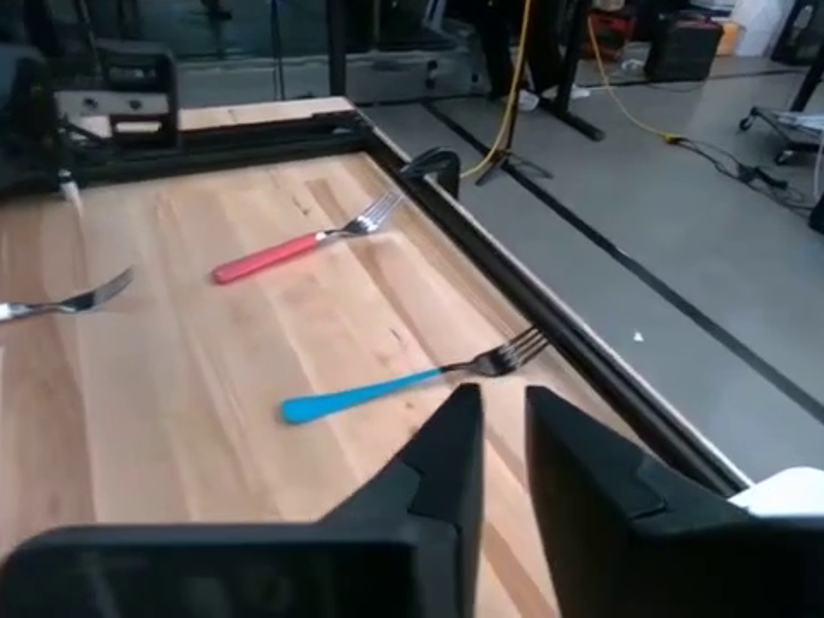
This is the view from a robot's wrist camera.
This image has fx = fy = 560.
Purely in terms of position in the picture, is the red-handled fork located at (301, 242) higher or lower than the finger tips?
higher

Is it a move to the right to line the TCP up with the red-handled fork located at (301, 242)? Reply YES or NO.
NO

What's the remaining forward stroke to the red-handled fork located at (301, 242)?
39.9 centimeters

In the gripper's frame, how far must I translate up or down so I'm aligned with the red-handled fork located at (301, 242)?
6.4 centimeters down

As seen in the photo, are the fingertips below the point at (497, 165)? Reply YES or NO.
YES

